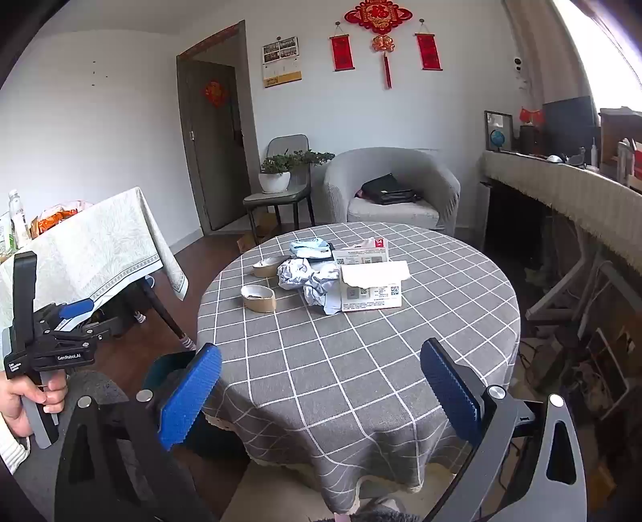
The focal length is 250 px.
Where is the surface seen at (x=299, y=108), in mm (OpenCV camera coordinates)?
(-158, -1234, 1574)

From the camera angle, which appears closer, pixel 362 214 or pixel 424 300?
pixel 424 300

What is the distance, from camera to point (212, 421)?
313 millimetres

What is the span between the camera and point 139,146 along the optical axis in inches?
59.65

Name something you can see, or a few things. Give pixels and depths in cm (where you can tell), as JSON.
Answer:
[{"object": "grey armchair", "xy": [395, 162], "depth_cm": 148.5}, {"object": "blue packet", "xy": [309, 245]}, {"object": "potted plant", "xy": [276, 177], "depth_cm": 154.2}, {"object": "long covered desk", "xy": [561, 189]}, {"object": "grey checked cloth", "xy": [361, 361], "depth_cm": 22.6}]

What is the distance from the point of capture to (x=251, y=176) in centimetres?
296.7

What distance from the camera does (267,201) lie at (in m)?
1.512

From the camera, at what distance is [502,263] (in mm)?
1295

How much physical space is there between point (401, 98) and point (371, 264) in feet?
5.506

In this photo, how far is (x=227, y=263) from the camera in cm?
174.5

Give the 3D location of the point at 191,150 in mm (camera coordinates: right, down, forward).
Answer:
(-1329, -1236, 2066)

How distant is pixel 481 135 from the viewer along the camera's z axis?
1.263m

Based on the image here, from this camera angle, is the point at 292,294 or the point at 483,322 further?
the point at 292,294

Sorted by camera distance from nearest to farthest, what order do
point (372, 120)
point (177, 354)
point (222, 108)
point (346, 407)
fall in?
point (346, 407) < point (177, 354) < point (372, 120) < point (222, 108)

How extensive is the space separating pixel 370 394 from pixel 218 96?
123.59 inches

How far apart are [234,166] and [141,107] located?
1.425 m

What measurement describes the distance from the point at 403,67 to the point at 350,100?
0.479 metres

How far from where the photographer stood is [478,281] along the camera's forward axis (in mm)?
313
